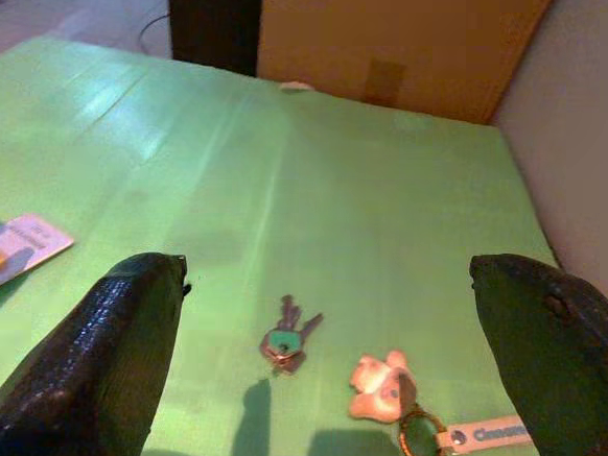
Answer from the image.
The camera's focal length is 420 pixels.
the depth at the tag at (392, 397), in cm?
~22.7 centimeters
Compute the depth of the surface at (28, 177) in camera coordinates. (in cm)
~33.3 centimeters
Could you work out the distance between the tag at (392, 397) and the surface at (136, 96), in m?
~0.397 meters
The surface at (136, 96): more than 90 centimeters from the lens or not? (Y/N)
N
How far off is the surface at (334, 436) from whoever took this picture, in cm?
~22.8 centimeters
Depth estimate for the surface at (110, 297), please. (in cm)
~7.0 centimeters
